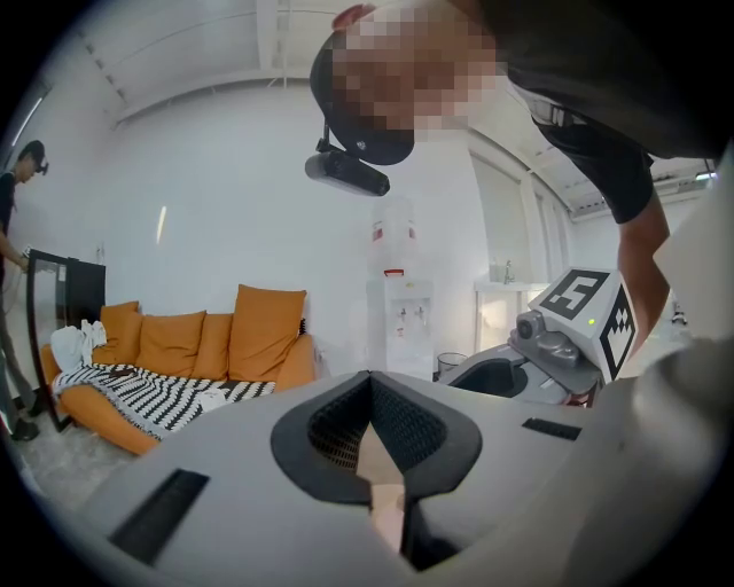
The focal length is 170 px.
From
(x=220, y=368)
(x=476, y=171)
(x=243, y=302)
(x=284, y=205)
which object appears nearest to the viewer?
(x=220, y=368)

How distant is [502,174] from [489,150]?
558 millimetres

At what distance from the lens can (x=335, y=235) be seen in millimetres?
1132

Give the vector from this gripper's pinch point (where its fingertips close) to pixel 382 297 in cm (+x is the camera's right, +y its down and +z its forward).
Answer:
(7.5, -1.1, 81.5)

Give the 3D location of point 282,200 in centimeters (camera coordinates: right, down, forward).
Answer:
(-57.1, -60.7, 102.9)

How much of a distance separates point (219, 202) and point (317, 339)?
117.2 cm

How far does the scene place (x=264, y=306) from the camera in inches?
35.15

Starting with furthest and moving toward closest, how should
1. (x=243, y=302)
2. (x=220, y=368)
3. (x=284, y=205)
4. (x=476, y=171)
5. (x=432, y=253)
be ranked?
(x=476, y=171) > (x=432, y=253) > (x=284, y=205) > (x=243, y=302) > (x=220, y=368)

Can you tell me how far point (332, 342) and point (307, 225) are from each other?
799mm

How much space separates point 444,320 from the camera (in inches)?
54.66

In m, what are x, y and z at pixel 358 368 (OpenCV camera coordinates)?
(-0.062, 0.566, 1.170)

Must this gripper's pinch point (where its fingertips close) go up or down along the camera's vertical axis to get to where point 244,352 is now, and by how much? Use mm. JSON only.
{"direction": "down", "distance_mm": 269}

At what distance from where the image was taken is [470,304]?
1.491 m

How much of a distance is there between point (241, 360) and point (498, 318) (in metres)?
1.905

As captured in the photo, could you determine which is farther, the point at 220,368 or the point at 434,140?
the point at 434,140

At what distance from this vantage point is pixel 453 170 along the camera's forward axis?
147.6cm

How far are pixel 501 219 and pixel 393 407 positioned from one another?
9.304 ft

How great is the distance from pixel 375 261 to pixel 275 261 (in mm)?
632

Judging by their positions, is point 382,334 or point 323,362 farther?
point 323,362

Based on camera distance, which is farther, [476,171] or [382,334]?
[476,171]

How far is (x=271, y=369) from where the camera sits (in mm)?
743

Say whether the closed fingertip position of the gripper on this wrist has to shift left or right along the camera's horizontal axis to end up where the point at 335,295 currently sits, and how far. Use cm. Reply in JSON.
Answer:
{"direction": "left", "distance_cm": 21.7}

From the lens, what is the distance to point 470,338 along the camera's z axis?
1.493 meters

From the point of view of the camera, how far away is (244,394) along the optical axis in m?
0.573

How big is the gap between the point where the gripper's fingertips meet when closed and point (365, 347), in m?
1.138

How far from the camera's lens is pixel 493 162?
193.6cm

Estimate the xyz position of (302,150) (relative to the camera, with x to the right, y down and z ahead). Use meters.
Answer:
(-0.491, -1.053, 1.058)
